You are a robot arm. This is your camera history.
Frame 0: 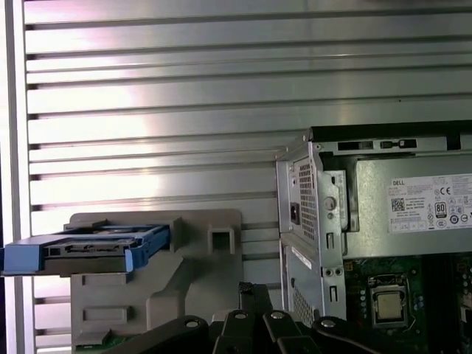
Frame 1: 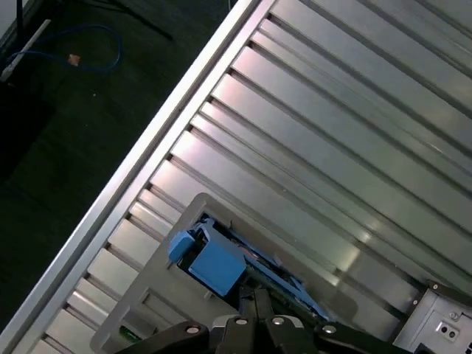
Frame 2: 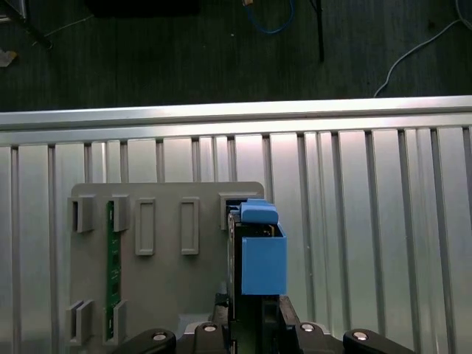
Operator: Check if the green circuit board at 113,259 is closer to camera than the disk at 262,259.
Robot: No
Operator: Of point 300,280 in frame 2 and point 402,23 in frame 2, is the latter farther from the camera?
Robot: Yes
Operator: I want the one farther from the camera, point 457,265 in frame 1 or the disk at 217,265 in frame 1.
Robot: Point 457,265 in frame 1 is the more distant one.
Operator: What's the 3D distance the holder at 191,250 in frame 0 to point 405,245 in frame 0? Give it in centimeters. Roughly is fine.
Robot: About 24 cm.
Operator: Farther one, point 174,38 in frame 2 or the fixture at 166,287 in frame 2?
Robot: Point 174,38 in frame 2 is more distant.
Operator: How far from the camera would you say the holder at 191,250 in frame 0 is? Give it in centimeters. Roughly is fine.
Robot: The holder at 191,250 in frame 0 sits about 37 cm away.
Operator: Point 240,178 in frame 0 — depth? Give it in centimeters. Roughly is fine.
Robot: Approximately 38 cm.
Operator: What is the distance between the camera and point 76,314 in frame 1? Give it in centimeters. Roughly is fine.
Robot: Depth: 32 cm.
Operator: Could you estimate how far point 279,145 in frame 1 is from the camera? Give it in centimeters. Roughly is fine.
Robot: That's 33 cm.
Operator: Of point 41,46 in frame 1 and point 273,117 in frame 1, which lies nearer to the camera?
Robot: Point 273,117 in frame 1, I think.
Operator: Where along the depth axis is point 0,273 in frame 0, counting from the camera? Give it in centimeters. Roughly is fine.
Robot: It's about 22 cm away.
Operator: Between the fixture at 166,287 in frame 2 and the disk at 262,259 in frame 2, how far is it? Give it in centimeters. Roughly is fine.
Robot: Roughly 22 cm in a straight line.
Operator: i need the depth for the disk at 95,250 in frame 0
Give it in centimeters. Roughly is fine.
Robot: Maybe 22 cm.
